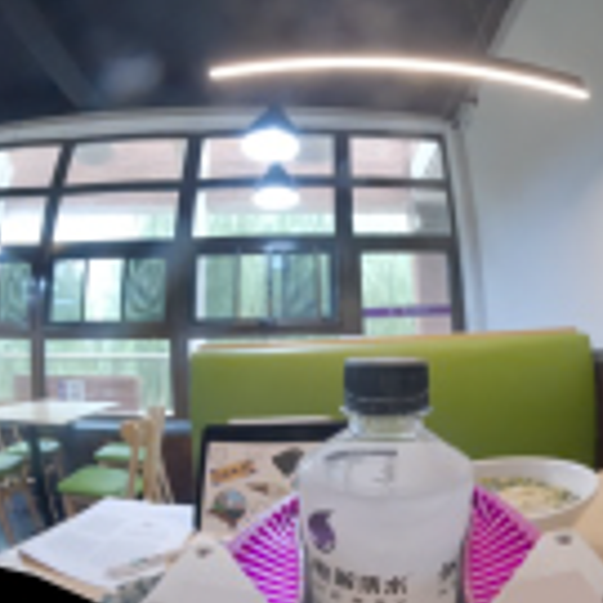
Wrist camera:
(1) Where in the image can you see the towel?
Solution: This photo doesn't show any towel.
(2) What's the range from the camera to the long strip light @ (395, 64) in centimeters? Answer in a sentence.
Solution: The distance from the camera to the long strip light @ (395, 64) is 103 cm.
